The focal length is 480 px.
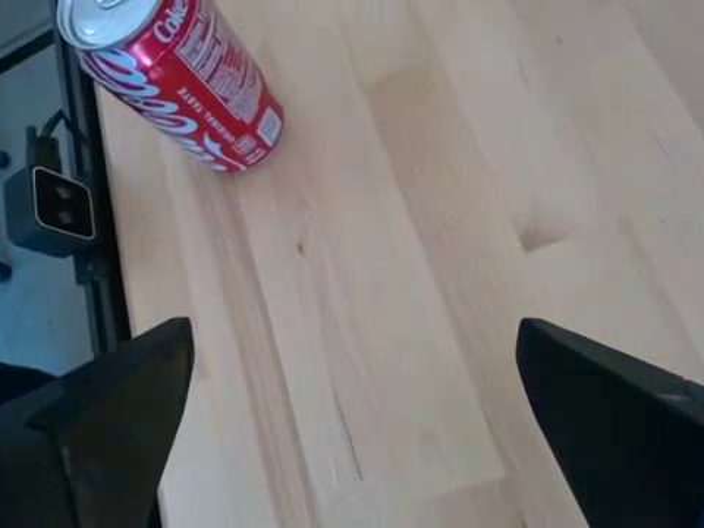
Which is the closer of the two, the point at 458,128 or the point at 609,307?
the point at 609,307

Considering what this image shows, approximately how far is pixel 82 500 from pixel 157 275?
258mm

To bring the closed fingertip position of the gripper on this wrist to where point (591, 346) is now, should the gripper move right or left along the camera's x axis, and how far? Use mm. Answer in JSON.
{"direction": "right", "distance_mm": 42}

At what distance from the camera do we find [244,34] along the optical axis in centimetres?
32.5

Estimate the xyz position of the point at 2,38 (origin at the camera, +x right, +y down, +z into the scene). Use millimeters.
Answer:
(-1308, -843, 1688)

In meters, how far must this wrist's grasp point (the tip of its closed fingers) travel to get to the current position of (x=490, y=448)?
0.152

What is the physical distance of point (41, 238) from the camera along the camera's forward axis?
27.2 centimetres

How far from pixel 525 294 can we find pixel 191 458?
8.00 inches

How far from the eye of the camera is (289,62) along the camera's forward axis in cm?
31.0

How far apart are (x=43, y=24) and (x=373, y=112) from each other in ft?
6.315

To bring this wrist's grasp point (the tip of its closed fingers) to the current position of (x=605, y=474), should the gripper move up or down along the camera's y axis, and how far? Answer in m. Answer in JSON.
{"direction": "down", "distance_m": 0.018}

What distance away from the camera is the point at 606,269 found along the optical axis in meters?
0.235

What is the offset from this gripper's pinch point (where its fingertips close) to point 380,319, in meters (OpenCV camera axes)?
(0.012, 0.010, 0.147)

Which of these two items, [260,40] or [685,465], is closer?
[685,465]

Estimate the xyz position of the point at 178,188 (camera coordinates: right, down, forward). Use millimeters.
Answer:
(-116, -50, 312)

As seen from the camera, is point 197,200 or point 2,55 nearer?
point 197,200

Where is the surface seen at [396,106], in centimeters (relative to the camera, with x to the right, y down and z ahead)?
(2.6, -9.2, 28.3)

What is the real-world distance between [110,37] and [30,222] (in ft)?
0.442

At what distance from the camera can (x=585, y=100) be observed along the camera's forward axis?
0.255m

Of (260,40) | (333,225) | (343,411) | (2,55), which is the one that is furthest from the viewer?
(2,55)

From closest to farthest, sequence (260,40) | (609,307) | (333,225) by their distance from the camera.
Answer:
(609,307)
(333,225)
(260,40)

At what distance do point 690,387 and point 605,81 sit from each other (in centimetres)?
22.5

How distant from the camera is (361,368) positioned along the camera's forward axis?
25.4 centimetres

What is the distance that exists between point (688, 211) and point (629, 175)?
3.0 centimetres

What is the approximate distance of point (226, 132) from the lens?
254 millimetres

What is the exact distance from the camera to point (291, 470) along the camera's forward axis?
251mm

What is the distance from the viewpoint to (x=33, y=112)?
154.7 centimetres
